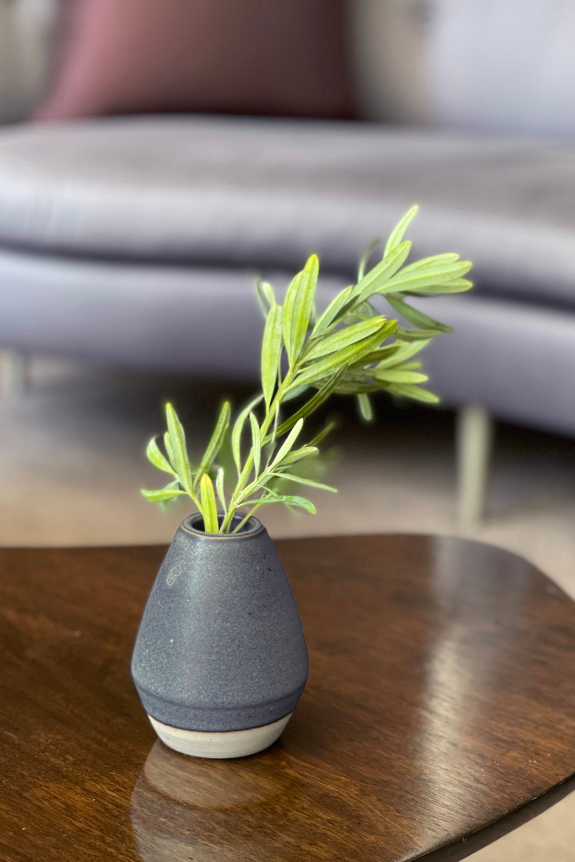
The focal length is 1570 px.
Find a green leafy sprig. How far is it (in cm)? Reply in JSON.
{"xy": [313, 379], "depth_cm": 75.6}
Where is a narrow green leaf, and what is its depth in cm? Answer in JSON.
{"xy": [299, 307], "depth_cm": 74.9}
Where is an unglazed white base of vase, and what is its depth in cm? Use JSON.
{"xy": [220, 740], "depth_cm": 74.7}
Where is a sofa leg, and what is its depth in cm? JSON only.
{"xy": [473, 462], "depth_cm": 164.1}
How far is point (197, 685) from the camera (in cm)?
74.0
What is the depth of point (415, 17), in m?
2.261
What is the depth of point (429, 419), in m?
2.172
